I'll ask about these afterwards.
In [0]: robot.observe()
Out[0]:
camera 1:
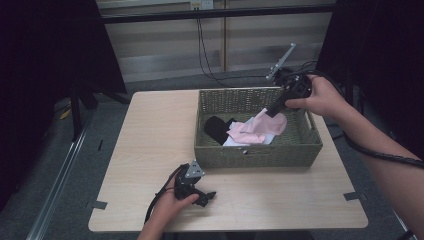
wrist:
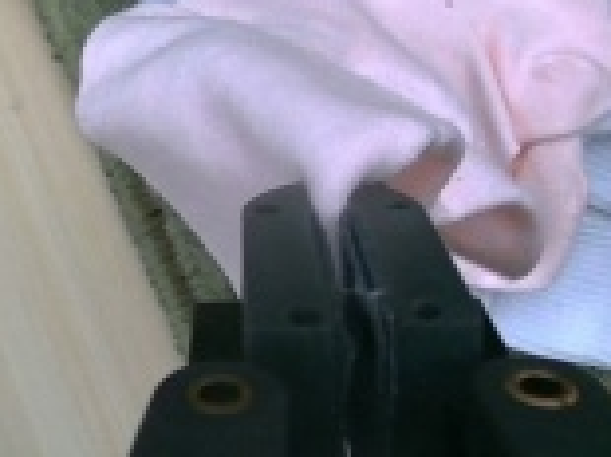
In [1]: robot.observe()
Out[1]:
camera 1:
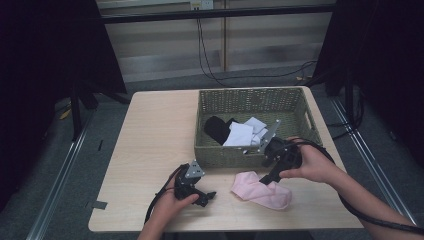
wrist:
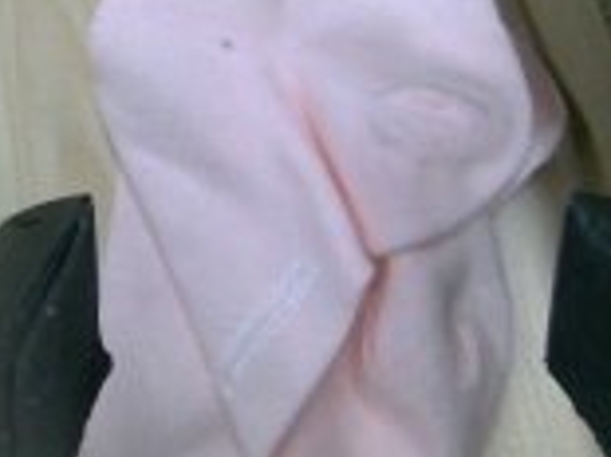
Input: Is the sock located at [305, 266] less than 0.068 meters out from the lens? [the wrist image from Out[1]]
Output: No.
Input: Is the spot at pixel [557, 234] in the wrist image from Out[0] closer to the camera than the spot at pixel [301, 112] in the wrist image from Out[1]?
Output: No.
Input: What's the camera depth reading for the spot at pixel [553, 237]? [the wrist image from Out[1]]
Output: Approx. 0.187 meters.
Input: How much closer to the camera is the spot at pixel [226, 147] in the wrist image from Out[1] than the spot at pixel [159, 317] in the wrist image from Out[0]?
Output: 0.151 meters.
